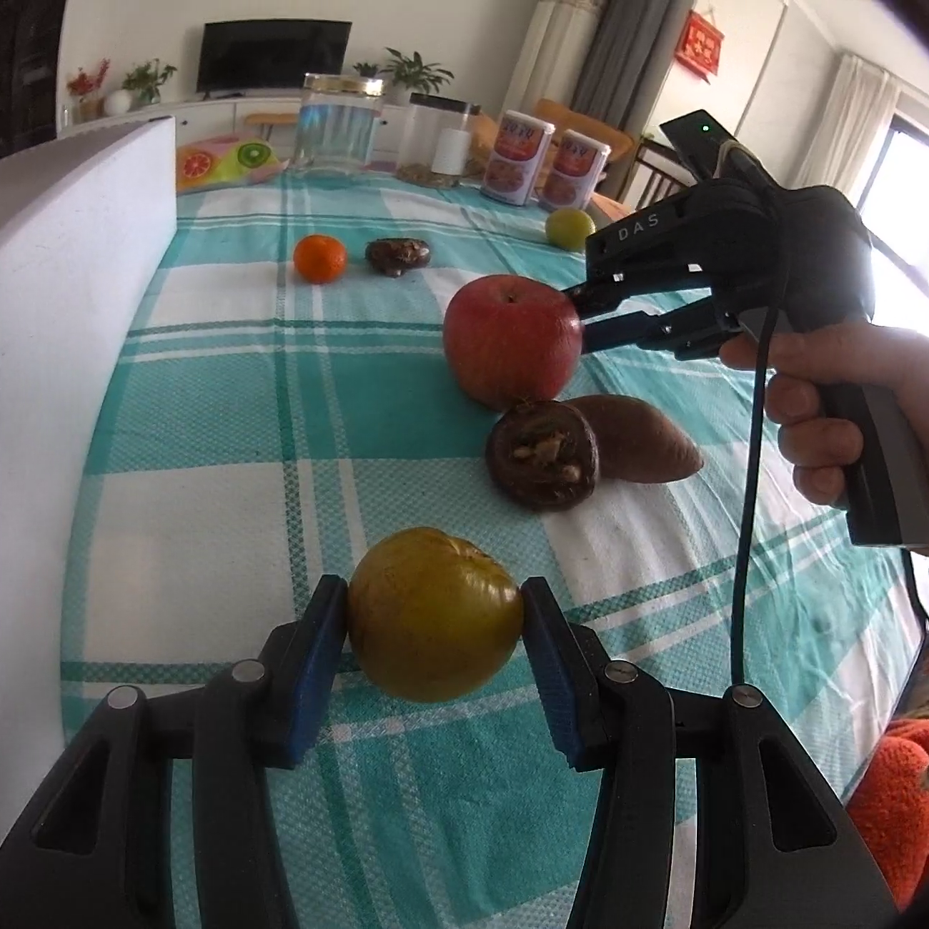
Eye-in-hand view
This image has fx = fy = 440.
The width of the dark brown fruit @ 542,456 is 46 mm.
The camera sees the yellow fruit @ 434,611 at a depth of 98 mm.
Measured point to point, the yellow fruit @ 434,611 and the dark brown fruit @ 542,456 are 87 mm apart.
